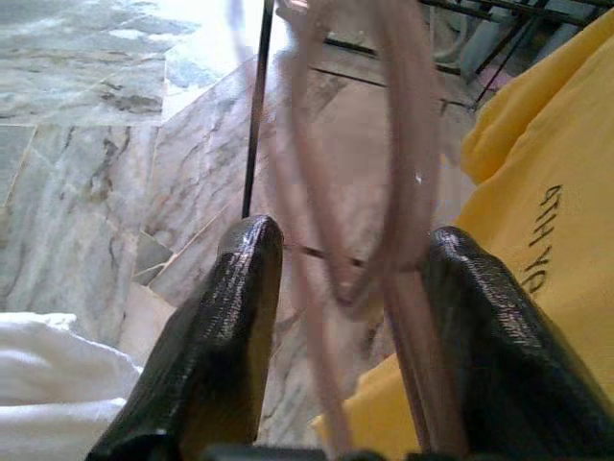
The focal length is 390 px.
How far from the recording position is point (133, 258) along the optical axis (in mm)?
869

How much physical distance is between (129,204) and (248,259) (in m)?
0.960

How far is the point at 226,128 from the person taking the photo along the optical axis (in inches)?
43.04

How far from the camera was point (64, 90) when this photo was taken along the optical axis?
3.576 feet

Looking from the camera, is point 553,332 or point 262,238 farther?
point 262,238

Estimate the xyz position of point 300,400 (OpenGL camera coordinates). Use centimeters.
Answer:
(-1.5, -34.3, -76.6)

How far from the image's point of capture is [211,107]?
112.8 cm

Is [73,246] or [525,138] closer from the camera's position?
[525,138]

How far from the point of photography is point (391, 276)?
0.094 metres

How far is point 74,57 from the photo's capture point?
1.159 m

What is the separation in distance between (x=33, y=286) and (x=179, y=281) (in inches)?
11.68

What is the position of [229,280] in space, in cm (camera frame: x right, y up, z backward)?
(-1.4, -1.0, -6.9)

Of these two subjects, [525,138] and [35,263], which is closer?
[525,138]

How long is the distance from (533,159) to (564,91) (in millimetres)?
57

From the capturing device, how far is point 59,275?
0.830 meters

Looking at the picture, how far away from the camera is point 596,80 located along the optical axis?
0.262 metres

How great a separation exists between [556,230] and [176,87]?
1.145 metres
